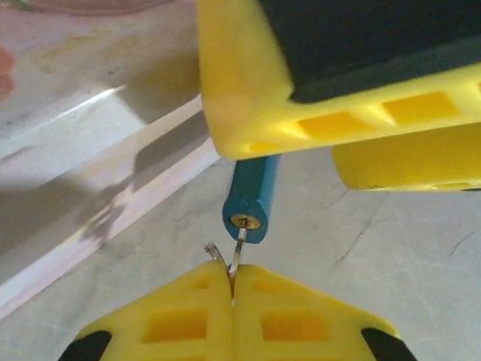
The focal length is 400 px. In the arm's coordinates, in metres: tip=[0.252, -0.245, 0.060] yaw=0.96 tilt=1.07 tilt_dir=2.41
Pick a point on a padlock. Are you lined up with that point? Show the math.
Padlock: pixel (251, 194)
Spot straight below the gripper: (234, 287)
Gap right in the image ≈ 0.000 m
Gap up in the image ≈ 0.016 m
Image right, in the arm's axes = (cos(yaw), sin(yaw)) = (cos(0.96), sin(0.96)) = (0.574, 0.819)
Image up, in the arm's axes = (-sin(yaw), cos(yaw)) = (-0.819, 0.574)
Move = gap right × image right + gap up × image up = 0.000 × (0.574, 0.819) + 0.016 × (-0.819, 0.574) = (-0.013, 0.009) m
Target = tip + move = (0.252, -0.245) + (-0.013, 0.009) = (0.239, -0.236) m
Length of the move = √((-0.013)² + 0.009²) = 0.016 m
Lined up (within 0.02 m)? 0.016 < 0.02, so yes
